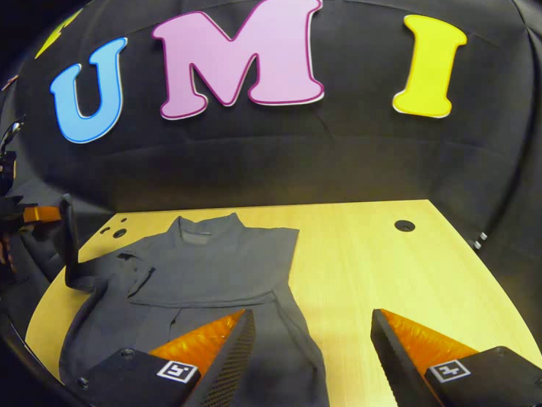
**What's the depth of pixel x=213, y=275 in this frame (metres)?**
0.430 metres

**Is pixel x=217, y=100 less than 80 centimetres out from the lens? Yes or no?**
yes

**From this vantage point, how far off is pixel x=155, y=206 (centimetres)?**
70.9 centimetres

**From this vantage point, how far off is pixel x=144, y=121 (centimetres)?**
47.5 centimetres

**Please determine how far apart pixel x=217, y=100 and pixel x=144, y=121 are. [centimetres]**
19.5 centimetres

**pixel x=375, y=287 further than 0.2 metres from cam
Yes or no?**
yes

